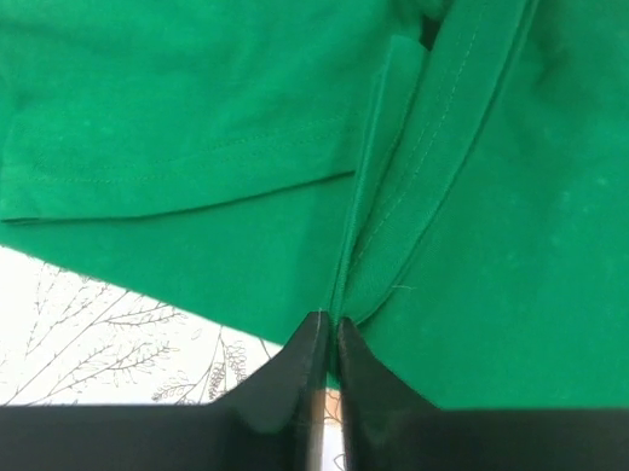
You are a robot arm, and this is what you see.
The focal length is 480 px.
To line the gripper up with the green cloth seen at <244, 149>, it needs to move 0.03 m left.
Ignoring sideways offset, the green cloth seen at <244, 149> is ahead of the fingertips along the approach axis by 0.07 m.
